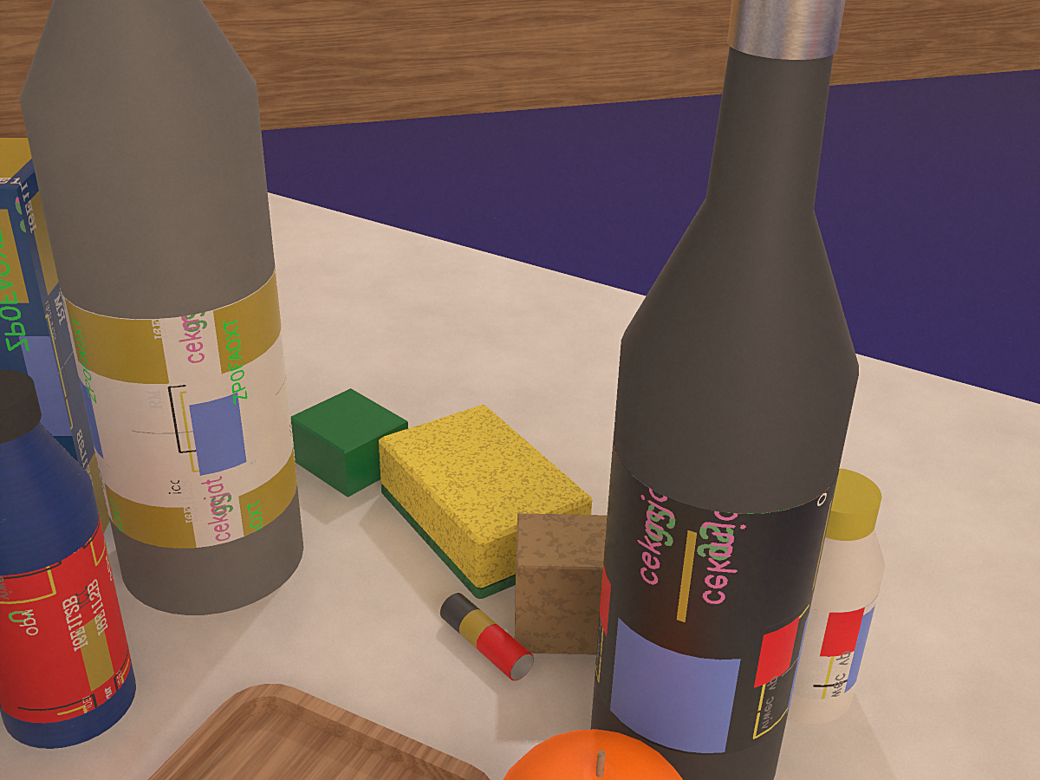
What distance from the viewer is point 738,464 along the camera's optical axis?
0.338 m

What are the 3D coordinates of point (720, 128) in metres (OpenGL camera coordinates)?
(0.057, 0.075, -0.319)

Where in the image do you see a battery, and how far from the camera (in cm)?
[487, 636], 49.1 cm

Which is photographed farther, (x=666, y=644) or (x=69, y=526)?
(x=69, y=526)

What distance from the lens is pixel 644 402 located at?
1.136 feet

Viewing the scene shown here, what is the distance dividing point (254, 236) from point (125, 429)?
0.099 m

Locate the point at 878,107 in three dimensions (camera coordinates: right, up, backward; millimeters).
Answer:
(1091, 862, -3400)

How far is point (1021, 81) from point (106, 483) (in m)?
3.812

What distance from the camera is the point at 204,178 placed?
0.419 meters

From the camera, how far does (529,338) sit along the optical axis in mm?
752

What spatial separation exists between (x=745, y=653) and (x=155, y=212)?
0.265 m

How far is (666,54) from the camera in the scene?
335.4 cm

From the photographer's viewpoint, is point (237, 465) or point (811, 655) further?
point (237, 465)

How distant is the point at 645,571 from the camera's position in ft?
1.227

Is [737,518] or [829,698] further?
[829,698]

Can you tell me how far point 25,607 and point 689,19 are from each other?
3.214m

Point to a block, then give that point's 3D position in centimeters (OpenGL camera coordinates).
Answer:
(343, 439), at (-9.3, -2.6, -59.0)

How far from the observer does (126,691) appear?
46.5 centimetres

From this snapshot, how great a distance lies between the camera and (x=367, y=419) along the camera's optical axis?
0.607 meters
